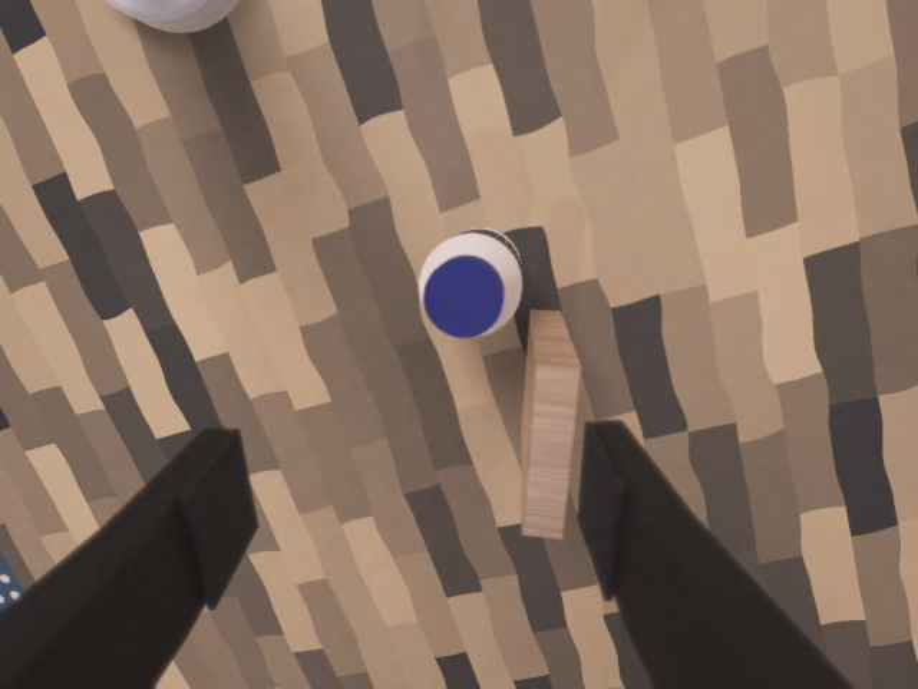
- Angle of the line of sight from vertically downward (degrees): 17°
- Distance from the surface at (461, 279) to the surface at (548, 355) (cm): 4.4 cm
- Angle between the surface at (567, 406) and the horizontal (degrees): 1°
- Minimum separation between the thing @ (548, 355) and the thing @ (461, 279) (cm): 1.3 cm
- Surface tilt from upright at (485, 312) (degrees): 90°
